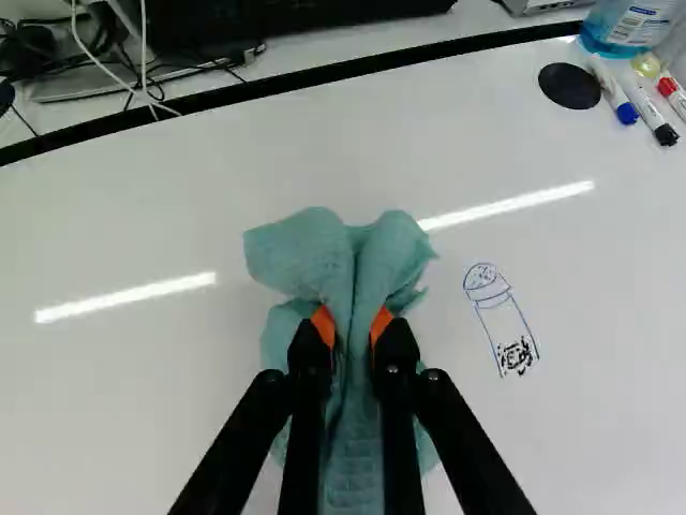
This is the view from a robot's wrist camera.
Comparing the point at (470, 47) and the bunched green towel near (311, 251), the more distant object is the point at (470, 47).
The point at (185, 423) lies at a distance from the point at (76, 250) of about 9.0 inches.
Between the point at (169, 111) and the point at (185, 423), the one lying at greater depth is the point at (169, 111).
